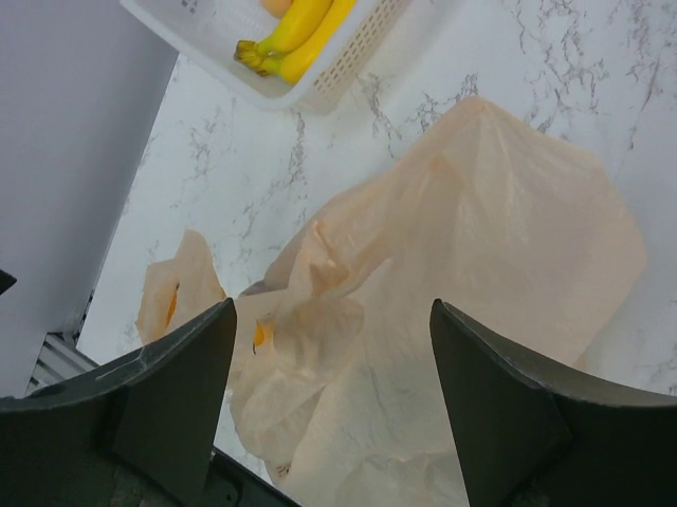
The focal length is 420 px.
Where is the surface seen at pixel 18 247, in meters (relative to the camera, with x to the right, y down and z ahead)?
(-0.442, -0.010, 0.568)

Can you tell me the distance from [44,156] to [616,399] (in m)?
0.684

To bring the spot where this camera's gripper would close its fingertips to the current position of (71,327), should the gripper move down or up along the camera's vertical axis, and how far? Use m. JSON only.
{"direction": "down", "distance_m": 0.096}

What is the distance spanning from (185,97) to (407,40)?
323 millimetres

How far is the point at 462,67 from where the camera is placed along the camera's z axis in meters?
0.426

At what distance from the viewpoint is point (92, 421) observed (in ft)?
0.208

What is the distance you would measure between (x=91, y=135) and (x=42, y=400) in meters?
0.657

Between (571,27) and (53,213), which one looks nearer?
(571,27)

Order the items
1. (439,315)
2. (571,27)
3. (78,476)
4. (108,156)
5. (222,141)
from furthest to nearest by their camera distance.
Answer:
(108,156) > (222,141) > (571,27) > (439,315) > (78,476)

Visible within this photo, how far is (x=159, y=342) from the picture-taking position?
10.4cm

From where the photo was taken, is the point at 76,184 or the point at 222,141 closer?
the point at 222,141

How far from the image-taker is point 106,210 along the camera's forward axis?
66.2 centimetres

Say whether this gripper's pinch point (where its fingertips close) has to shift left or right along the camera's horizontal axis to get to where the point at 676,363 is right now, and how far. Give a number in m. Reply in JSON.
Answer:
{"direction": "right", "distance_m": 0.268}

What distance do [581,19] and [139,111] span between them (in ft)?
1.994

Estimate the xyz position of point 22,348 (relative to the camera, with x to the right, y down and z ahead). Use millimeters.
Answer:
(-474, 141, 617)

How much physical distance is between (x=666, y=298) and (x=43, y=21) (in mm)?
735

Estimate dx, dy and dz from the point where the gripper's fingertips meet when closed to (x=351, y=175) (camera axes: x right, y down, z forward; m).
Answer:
(0.019, -0.108, 0.312)

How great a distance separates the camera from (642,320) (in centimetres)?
33.3

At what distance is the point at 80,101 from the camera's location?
22.76 inches

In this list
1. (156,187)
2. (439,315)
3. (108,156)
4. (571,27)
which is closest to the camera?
(439,315)

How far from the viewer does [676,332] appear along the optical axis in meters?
0.323

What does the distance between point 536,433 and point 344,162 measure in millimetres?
419

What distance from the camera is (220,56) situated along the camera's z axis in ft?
1.602

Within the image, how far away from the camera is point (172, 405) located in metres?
0.093

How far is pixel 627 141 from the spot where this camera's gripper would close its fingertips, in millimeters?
349

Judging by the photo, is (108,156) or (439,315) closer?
(439,315)

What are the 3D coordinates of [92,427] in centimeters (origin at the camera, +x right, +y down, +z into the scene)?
(-3.8, 2.7, 6.3)
